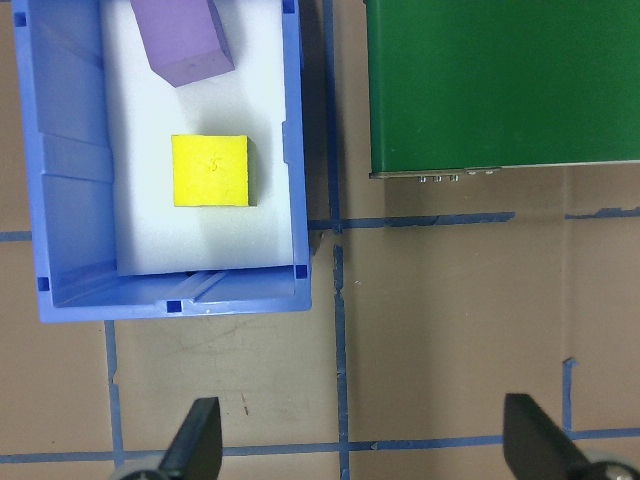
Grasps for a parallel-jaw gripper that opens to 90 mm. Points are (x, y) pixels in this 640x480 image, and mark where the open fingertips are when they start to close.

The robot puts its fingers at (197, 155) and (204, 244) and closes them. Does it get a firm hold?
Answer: No

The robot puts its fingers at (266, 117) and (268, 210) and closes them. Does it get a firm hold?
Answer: No

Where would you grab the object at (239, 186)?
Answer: [[170, 173], [264, 173]]

